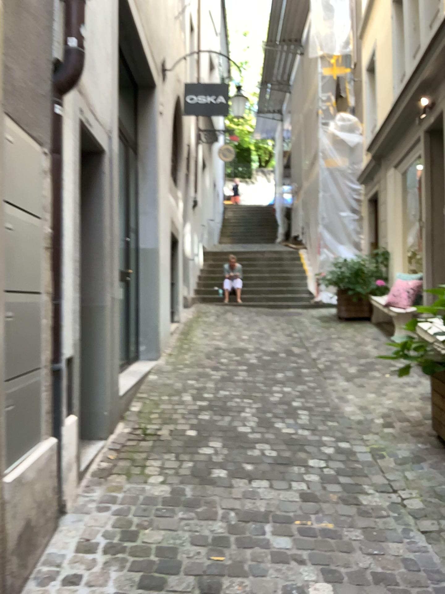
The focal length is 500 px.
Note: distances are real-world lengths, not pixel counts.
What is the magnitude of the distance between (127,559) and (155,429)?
1.48 meters

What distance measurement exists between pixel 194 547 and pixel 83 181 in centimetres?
237

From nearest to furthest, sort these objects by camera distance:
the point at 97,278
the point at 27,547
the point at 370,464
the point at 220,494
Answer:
the point at 27,547 < the point at 220,494 < the point at 370,464 < the point at 97,278

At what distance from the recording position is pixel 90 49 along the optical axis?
3.26m

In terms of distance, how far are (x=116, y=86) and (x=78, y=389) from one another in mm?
2162

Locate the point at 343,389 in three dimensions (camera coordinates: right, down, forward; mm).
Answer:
(1089, 860, 4547)

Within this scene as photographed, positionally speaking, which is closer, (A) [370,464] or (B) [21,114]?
(B) [21,114]

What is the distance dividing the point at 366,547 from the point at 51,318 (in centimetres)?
173

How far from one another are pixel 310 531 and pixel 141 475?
3.28ft

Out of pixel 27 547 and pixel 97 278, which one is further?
pixel 97 278

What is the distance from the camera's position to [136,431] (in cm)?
346

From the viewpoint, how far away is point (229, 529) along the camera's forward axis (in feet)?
7.54

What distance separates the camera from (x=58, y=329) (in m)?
2.34

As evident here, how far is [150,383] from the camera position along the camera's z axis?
15.2 ft

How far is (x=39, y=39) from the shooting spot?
2.13m

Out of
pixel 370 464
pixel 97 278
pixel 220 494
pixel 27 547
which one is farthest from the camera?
pixel 97 278

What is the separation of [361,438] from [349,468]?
0.51 m

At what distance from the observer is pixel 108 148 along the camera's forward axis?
346 cm

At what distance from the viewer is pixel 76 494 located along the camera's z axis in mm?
2529

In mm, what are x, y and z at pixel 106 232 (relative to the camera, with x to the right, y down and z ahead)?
(-826, -447, 3531)

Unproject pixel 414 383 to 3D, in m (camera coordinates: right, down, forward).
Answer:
(1.75, 0.80, 4.57)

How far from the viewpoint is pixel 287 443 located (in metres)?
3.34
